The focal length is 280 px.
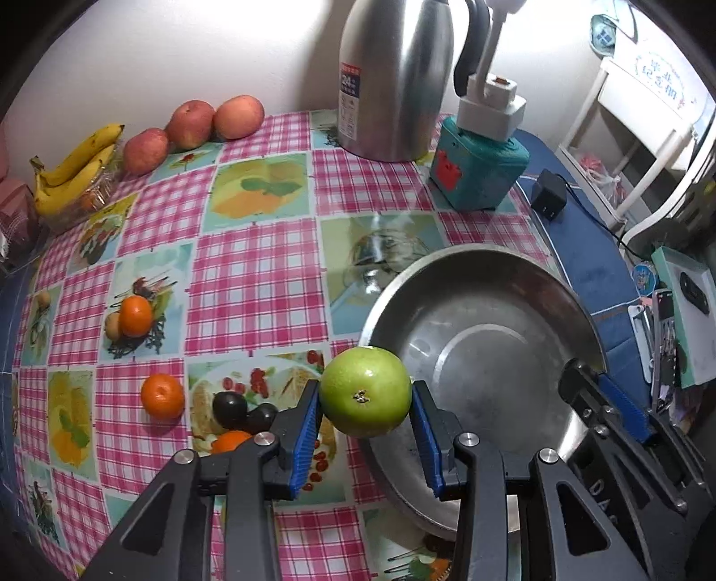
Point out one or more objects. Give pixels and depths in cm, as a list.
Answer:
- steel basin (492, 277): 22.2 cm
- checked tablecloth (260, 277): 22.1 cm
- green apple (366, 392): 8.8 cm

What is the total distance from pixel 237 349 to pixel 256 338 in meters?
0.017

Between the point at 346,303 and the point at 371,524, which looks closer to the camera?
the point at 371,524

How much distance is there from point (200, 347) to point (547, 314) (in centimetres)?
30.7

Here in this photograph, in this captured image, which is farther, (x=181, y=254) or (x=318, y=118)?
(x=318, y=118)

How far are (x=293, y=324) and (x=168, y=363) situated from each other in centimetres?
11.6

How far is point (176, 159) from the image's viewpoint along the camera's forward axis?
0.290 metres

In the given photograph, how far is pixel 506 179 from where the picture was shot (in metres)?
0.227

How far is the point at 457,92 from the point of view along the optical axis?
17.7 centimetres

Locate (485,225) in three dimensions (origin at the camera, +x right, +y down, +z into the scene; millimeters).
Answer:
(134, -97, 267)

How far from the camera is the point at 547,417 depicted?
189 millimetres

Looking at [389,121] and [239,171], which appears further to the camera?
[239,171]

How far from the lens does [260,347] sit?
0.198 m

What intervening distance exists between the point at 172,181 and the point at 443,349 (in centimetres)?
37.6

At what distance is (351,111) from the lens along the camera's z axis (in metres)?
0.245

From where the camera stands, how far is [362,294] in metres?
0.222

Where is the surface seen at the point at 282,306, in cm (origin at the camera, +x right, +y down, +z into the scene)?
(-6.4, -0.6, 21.3)

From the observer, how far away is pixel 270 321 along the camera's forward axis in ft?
0.680
